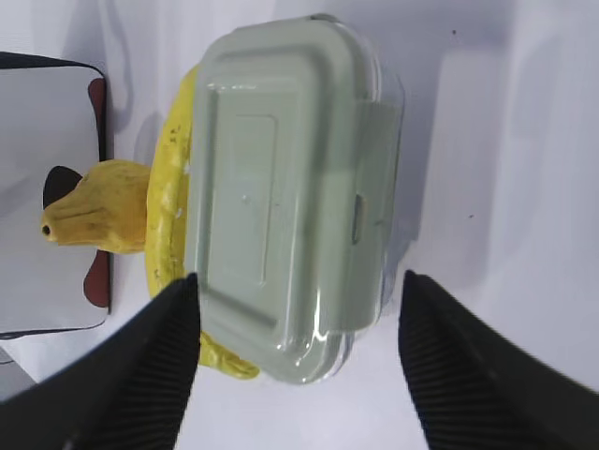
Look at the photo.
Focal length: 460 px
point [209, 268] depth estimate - 21.8 cm
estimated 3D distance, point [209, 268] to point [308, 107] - 9.5 cm
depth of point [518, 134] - 17.7 cm
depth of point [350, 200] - 16.5 cm
